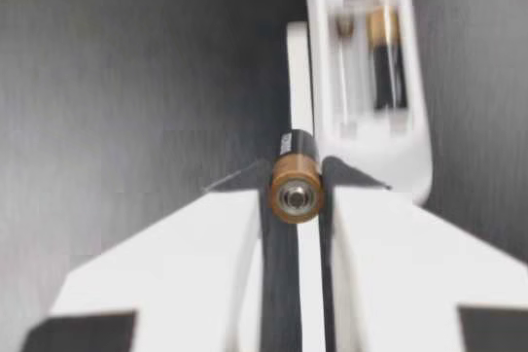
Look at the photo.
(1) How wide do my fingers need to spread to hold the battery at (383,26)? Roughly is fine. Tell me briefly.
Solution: The battery at (383,26): about 12 mm.
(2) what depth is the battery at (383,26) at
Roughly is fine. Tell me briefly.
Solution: I'd estimate 262 mm.
